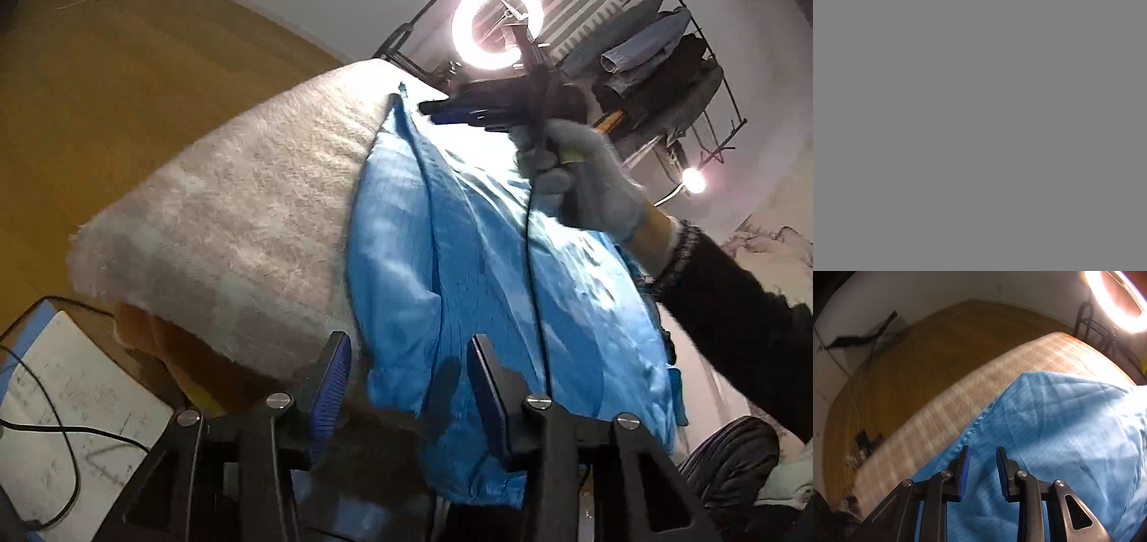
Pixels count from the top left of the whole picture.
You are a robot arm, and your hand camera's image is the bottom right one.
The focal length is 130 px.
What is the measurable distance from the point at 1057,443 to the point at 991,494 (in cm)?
8.3

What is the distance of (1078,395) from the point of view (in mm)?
133

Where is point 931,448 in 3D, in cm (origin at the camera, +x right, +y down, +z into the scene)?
(-6.1, 4.0, 14.6)

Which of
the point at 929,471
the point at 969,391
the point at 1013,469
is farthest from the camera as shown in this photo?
the point at 969,391

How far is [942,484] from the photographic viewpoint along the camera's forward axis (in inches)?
2.50

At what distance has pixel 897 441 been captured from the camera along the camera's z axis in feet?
0.523

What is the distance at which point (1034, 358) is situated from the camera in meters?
0.188

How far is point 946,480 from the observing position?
67 millimetres

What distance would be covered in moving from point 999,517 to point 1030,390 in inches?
5.65

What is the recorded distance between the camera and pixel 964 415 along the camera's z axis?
158 mm

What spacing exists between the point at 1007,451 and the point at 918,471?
0.105 metres

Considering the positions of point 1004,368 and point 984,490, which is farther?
point 1004,368

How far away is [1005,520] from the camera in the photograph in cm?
8.9

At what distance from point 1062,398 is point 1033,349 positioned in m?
0.123

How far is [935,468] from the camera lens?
0.392ft

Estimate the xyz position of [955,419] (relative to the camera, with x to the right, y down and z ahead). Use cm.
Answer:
(-3.3, 0.4, 15.8)

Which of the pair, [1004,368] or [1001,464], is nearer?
[1001,464]
